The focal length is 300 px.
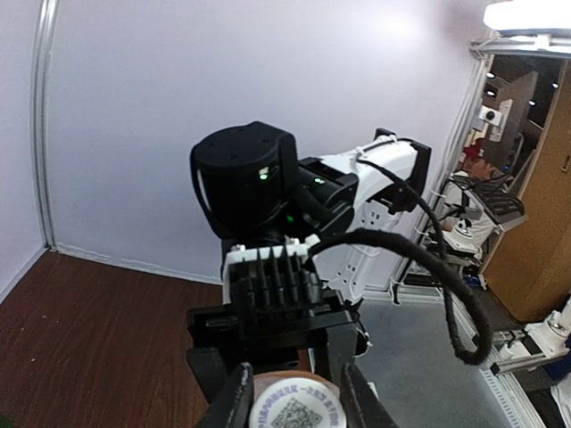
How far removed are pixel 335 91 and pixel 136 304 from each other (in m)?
0.632

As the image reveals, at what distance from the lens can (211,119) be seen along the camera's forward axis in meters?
0.602

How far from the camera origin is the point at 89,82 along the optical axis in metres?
0.525

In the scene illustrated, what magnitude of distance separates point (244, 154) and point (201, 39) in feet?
1.646

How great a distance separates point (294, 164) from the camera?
22.1 centimetres

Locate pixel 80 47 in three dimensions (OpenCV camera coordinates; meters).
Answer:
(-0.483, -0.399, 0.484)

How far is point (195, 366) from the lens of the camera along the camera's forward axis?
0.149m

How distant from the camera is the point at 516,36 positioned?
0.407 m

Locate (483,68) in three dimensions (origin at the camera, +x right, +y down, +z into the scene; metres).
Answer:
(0.457, -0.373, 0.559)

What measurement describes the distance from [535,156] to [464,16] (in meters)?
2.439

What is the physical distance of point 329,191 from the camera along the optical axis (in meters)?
0.268

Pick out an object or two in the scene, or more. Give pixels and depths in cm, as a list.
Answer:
- cap (294, 407): 7.9 cm

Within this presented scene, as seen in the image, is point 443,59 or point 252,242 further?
point 443,59

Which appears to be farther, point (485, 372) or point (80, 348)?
point (485, 372)

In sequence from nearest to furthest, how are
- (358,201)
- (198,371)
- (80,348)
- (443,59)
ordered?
1. (198,371)
2. (358,201)
3. (80,348)
4. (443,59)

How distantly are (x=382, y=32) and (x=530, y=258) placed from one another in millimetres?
2559

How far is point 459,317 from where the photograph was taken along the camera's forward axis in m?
0.809

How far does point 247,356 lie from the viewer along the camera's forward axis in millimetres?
171
